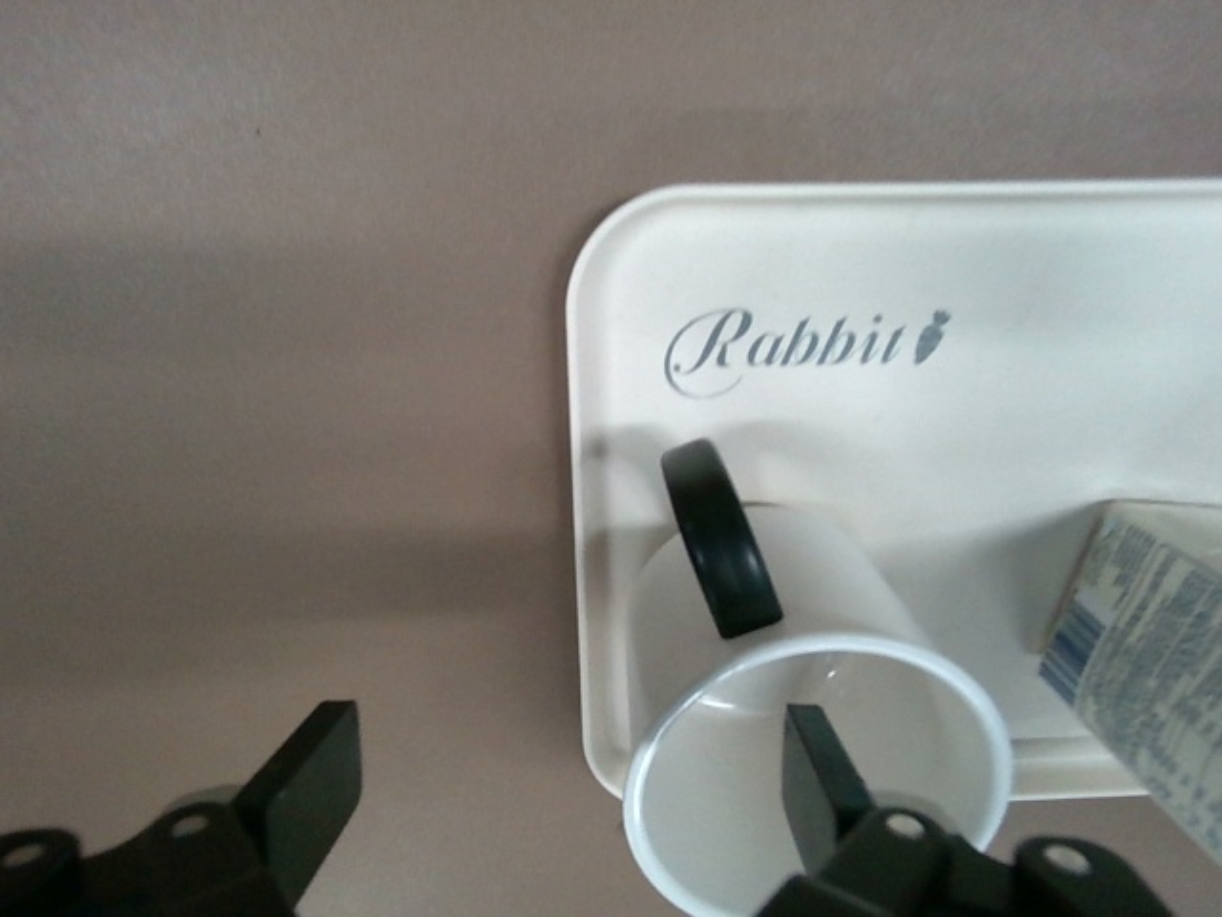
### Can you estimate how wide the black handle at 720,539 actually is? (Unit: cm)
Around 1.6 centimetres, I'd say.

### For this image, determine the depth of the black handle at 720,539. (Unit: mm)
Around 171 millimetres.

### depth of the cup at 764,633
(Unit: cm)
17.2 centimetres or so.

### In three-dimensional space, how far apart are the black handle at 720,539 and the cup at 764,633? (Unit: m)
Estimated: 0.024 metres.

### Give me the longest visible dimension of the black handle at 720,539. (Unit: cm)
It measures roughly 4.9 centimetres.

